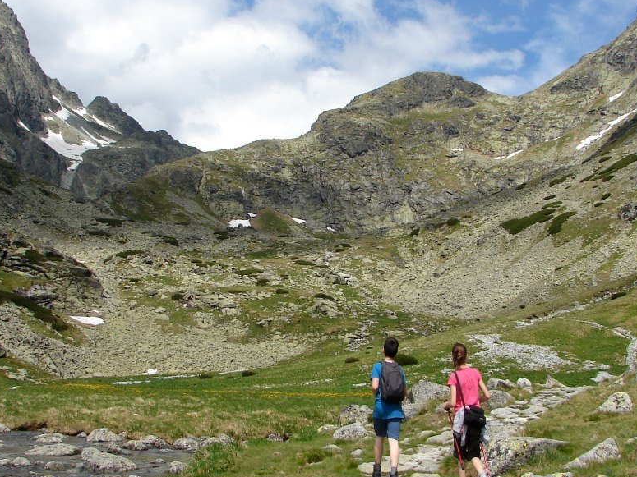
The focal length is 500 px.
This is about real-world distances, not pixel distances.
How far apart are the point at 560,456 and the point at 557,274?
7252cm

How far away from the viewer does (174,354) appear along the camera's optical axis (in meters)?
68.5

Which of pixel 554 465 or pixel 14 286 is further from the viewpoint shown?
pixel 14 286

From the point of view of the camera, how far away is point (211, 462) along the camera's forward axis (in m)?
15.8

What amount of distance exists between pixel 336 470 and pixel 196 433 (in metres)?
10.1

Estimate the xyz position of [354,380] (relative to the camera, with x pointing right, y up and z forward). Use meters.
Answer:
(2.78, -11.18, 40.32)

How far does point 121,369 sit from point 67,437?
4452 cm

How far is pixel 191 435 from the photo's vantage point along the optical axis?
22407mm

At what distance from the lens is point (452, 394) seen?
1222 cm

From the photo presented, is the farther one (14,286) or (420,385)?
(14,286)

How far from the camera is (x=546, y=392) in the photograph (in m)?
24.3

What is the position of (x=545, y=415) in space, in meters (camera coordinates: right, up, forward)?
(7.77, -6.10, 18.02)

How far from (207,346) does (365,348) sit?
22941 millimetres

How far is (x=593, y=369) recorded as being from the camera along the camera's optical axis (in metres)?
32.2

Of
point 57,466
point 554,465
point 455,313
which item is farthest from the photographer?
point 455,313

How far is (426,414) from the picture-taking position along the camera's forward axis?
863 inches

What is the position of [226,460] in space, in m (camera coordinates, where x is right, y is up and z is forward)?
(-3.00, -7.16, 16.41)

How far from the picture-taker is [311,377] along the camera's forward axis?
1807 inches

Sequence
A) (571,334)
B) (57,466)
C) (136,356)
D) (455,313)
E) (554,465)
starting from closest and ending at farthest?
(554,465) → (57,466) → (571,334) → (136,356) → (455,313)

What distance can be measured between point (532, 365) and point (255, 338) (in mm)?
46771

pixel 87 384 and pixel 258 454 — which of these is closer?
pixel 258 454

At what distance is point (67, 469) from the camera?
16.1m

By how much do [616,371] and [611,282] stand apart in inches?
1481
